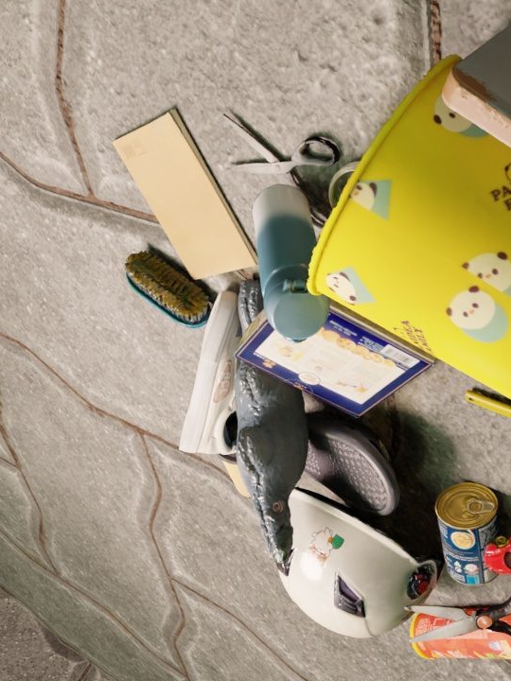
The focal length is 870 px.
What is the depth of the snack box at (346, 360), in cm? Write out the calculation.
Opposite edges: (256, 318), (399, 389)
True size across the line of sight ~ 18.4 cm
Apparent size = sqrt((399 - 256)**2 + (389 - 318)**2) = 160 px
Distance = focal length * true size / apparent size = 870 * 18.4 / 160 = 100.0 cm
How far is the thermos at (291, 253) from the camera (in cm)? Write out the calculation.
Opposite edges: (273, 185), (303, 340)
True size across the line of sight ~ 15.8 cm
Apparent size = sqrt((303 - 273)**2 + (340 - 185)**2) = 158 px
Distance = focal length * true size / apparent size = 870 * 15.8 / 158 = 87.0 cm
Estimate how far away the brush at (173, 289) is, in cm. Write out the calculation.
Opposite edges: (127, 256), (208, 317)
True size across the line of sight ~ 14.1 cm
Apparent size = sqrt((208 - 127)**2 + (317 - 256)**2) = 101 px
Distance = focal length * true size / apparent size = 870 * 14.1 / 101 = 121.5 cm
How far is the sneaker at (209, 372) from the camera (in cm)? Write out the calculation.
Opposite edges: (222, 291), (214, 454)
True size across the line of sight ~ 22.3 cm
Apparent size = sqrt((222 - 214)**2 + (454 - 291)**2) = 163 px
Distance = focal length * true size / apparent size = 870 * 22.3 / 163 = 119.0 cm
